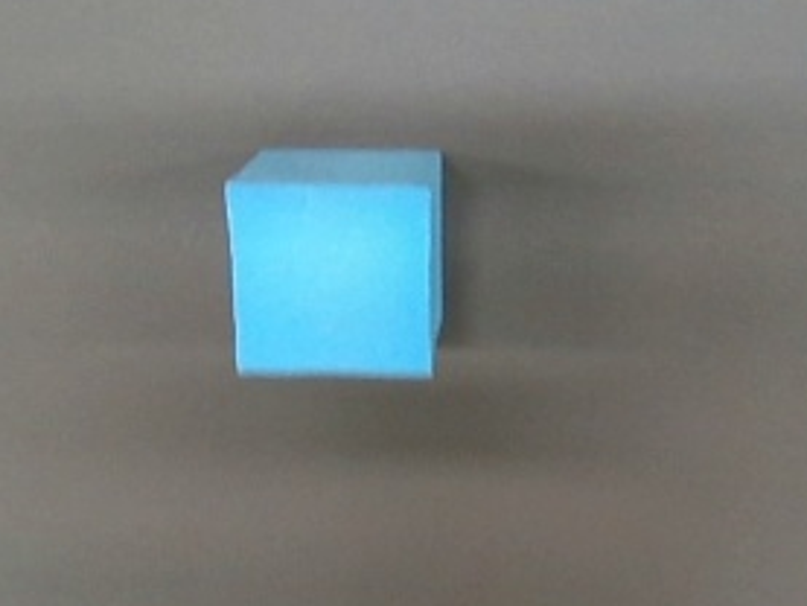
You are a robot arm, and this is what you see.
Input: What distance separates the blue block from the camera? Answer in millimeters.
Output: 348 mm
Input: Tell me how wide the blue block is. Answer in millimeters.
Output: 65 mm
